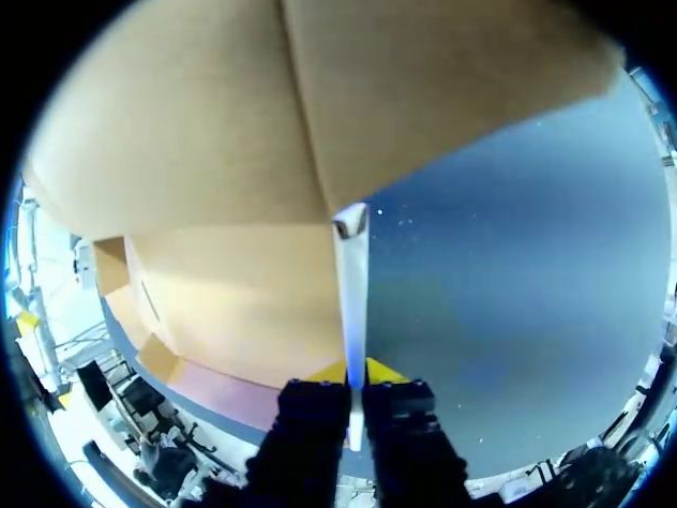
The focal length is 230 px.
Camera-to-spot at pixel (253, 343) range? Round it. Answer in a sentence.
It's about 13 centimeters away.
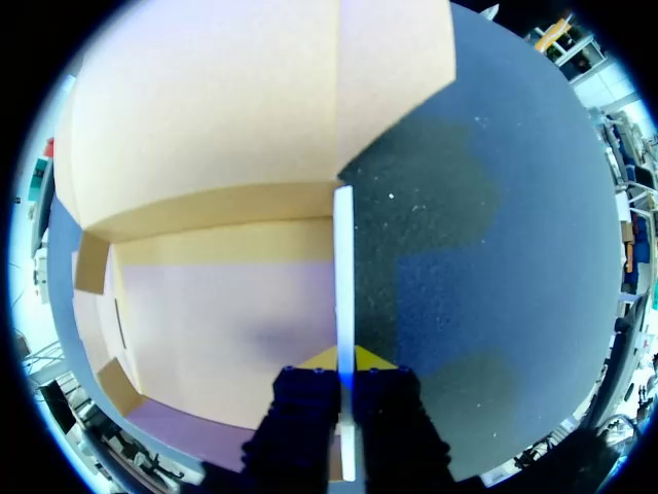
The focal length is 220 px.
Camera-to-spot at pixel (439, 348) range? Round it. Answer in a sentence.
It's about 11 centimeters away.
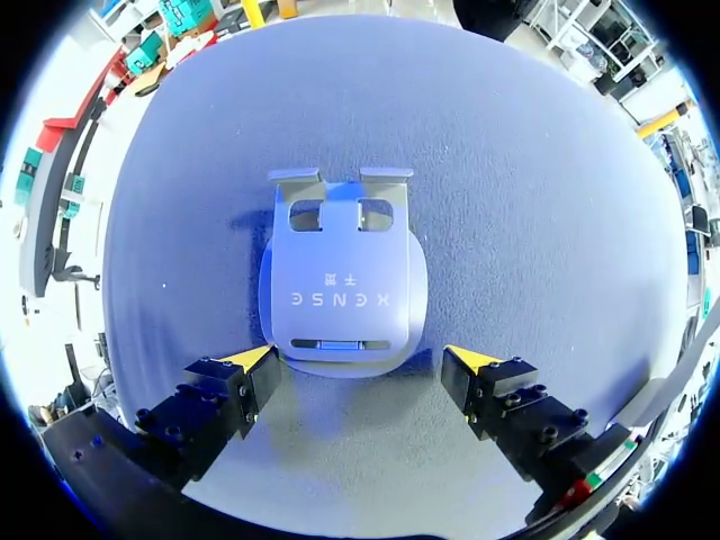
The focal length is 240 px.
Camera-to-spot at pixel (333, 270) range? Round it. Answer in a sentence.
It's about 10 centimeters away.
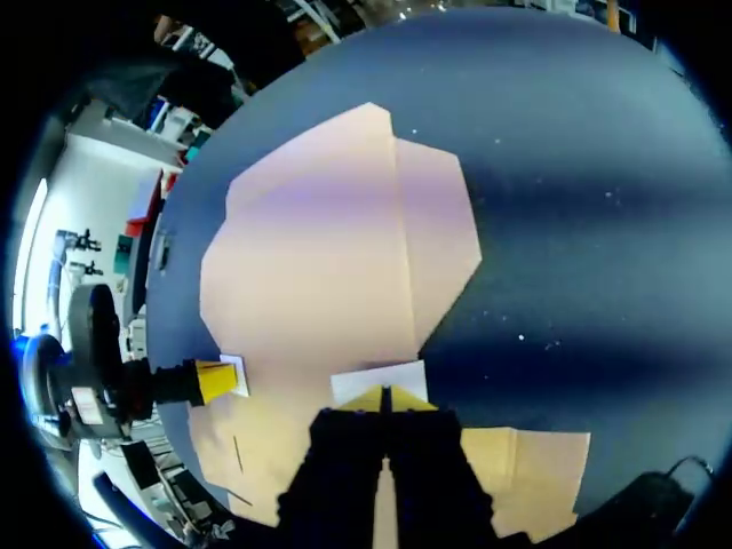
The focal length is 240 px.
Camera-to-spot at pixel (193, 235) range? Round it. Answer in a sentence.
It's about 26 centimeters away.
